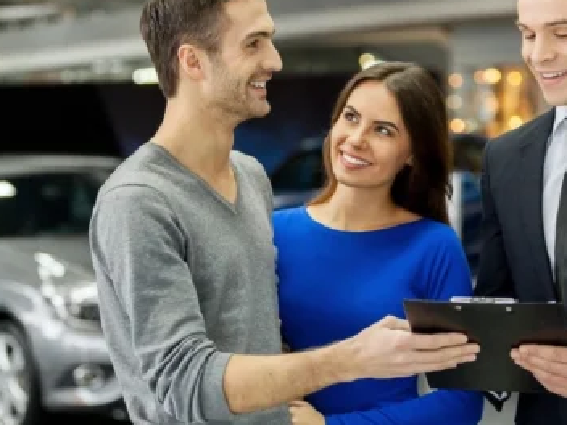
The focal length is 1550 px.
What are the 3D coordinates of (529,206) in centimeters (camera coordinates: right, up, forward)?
(40, 1, 250)

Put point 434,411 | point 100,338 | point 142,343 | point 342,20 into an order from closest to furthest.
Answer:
point 142,343 → point 434,411 → point 100,338 → point 342,20

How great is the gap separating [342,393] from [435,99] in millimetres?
551

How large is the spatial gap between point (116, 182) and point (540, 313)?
0.65 m

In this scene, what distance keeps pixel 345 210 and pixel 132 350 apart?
61 cm

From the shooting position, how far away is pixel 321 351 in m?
2.22

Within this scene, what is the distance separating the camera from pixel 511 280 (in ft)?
8.50

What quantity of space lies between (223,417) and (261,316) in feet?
0.69

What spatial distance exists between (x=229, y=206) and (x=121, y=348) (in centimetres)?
27

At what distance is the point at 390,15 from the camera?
62.4 feet

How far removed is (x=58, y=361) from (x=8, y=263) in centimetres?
73

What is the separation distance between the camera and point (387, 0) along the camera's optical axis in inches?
752

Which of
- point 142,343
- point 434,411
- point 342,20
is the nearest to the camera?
point 142,343

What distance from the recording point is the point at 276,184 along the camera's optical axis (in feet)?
37.1

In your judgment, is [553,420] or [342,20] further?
[342,20]

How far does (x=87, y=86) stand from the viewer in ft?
37.9

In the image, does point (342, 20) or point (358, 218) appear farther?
point (342, 20)

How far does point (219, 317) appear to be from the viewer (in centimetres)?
230

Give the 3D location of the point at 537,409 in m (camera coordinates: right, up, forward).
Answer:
(0.41, -0.32, 2.51)

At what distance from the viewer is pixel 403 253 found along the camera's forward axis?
8.89ft

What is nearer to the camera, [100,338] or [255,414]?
[255,414]

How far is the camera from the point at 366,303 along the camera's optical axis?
266 centimetres

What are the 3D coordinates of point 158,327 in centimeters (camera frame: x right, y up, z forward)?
(-18, -16, 218)
